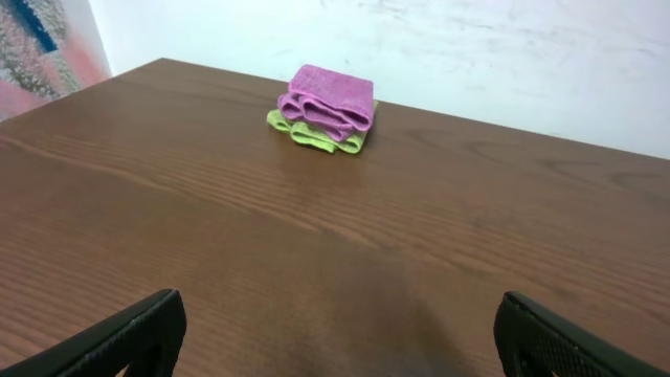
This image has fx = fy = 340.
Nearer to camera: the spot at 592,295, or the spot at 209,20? the spot at 592,295
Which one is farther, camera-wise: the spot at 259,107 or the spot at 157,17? the spot at 157,17
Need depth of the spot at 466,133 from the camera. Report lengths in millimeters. 543 mm
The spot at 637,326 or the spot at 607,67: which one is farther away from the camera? the spot at 607,67
